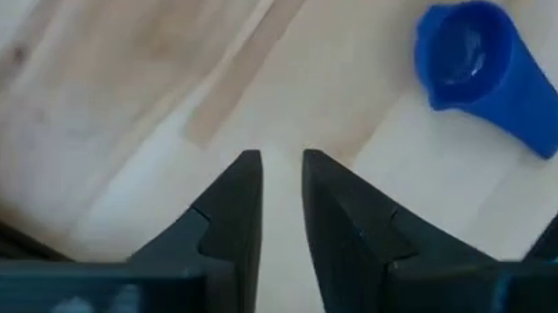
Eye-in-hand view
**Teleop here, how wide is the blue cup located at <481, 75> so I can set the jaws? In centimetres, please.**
5.3cm

